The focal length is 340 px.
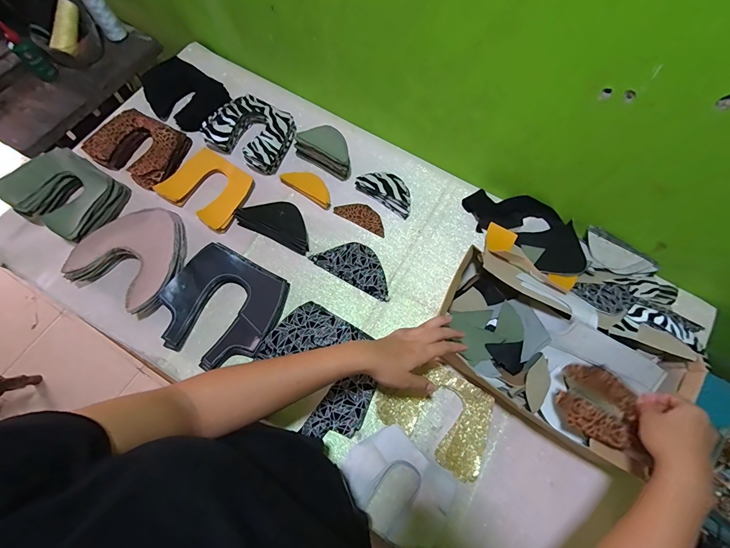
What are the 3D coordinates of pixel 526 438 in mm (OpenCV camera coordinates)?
(254, 259, 537)

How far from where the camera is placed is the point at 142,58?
816mm

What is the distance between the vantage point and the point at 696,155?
426 mm

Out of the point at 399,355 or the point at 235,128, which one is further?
the point at 235,128

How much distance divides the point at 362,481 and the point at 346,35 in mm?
717

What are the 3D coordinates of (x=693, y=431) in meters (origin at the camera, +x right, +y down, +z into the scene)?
(0.345, 0.165, 0.359)

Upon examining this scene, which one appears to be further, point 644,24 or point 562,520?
point 562,520

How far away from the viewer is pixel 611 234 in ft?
1.968

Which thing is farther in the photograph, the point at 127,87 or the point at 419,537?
the point at 127,87

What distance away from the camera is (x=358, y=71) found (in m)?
0.636

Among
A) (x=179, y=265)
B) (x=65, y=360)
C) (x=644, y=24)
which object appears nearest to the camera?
(x=644, y=24)

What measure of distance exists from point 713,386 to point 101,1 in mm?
1542

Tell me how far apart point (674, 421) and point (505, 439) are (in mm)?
228

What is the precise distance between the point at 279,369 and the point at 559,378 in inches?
17.04

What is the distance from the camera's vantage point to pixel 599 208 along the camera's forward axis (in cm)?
57.1

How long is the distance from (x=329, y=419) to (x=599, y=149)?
56.3cm

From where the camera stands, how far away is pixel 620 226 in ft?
1.906

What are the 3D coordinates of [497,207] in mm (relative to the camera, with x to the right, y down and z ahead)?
(258, -130, 664)

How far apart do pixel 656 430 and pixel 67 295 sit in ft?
2.903

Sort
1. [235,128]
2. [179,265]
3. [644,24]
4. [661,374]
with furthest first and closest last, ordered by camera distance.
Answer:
[235,128] → [179,265] → [661,374] → [644,24]

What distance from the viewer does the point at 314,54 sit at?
0.658 metres

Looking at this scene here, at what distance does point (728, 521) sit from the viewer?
56.4 cm

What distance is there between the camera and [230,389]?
14.02 inches
